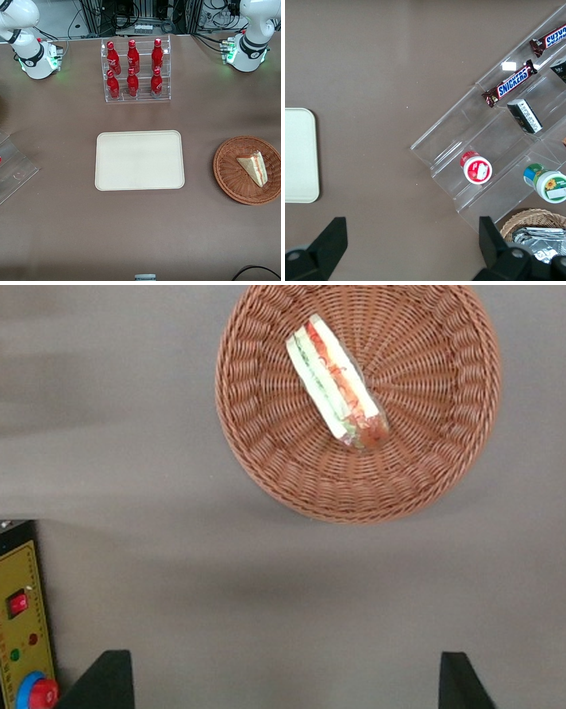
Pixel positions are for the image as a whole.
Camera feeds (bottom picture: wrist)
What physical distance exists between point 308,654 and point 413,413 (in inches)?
13.05

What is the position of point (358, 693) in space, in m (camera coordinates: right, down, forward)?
(0.099, 0.257, 0.674)

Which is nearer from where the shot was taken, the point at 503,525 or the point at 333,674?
the point at 503,525

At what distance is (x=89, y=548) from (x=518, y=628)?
543 mm

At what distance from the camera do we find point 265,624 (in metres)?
0.666

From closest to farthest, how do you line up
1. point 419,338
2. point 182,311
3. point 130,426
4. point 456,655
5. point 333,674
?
1. point 456,655
2. point 419,338
3. point 182,311
4. point 130,426
5. point 333,674

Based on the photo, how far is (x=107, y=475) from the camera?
644mm

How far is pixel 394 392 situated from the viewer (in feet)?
1.857

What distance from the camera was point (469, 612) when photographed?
0.630 meters

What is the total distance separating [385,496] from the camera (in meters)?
0.574

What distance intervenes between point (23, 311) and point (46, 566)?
305 mm

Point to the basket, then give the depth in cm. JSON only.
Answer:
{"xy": [433, 367], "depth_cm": 55.3}

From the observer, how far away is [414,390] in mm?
562

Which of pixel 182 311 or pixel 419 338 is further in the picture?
pixel 182 311

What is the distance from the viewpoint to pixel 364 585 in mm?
638

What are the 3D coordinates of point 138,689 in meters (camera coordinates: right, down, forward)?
(-0.189, 0.255, 0.709)

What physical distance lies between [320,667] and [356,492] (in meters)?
0.245

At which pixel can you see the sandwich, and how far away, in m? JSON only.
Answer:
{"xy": [336, 383], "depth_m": 0.487}

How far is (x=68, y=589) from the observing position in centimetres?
68.5
